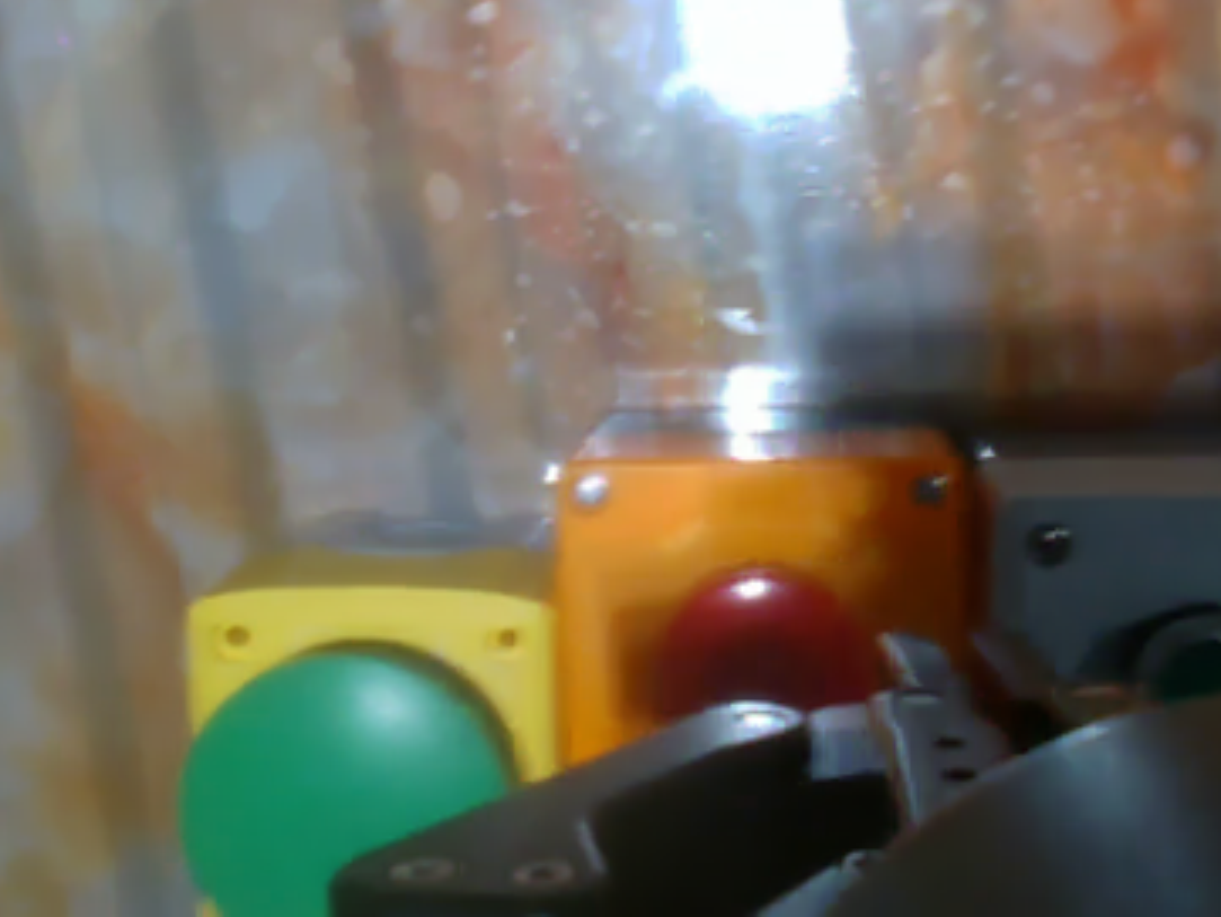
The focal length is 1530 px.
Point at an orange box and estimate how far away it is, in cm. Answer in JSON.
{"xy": [823, 509], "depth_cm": 28.8}
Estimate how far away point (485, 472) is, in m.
0.356
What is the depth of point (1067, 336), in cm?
34.6
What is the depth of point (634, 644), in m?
0.292
